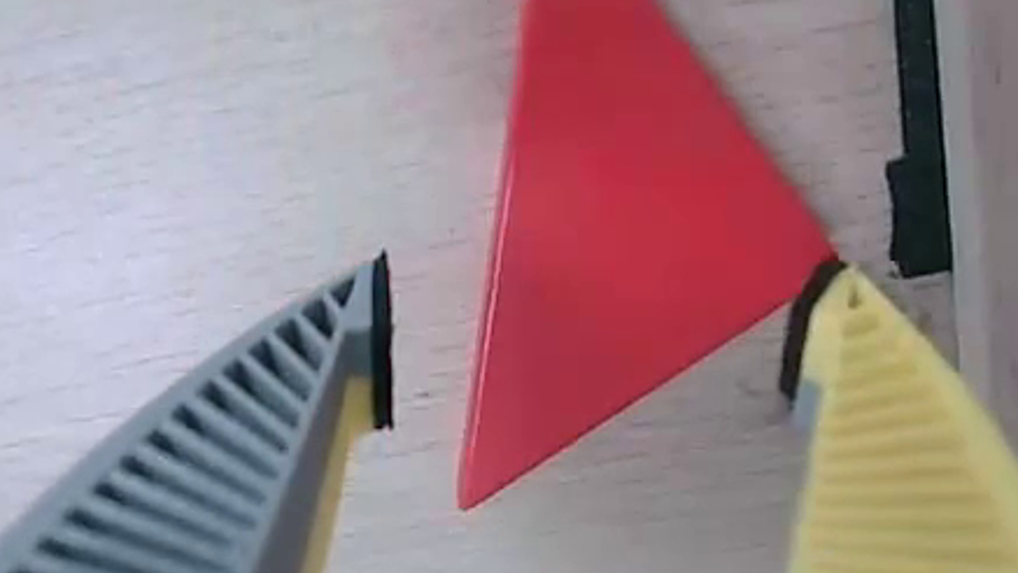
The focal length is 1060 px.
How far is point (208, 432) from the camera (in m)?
0.096
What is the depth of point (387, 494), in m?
0.166
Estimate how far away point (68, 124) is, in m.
0.148
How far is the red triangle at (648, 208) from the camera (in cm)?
14.7
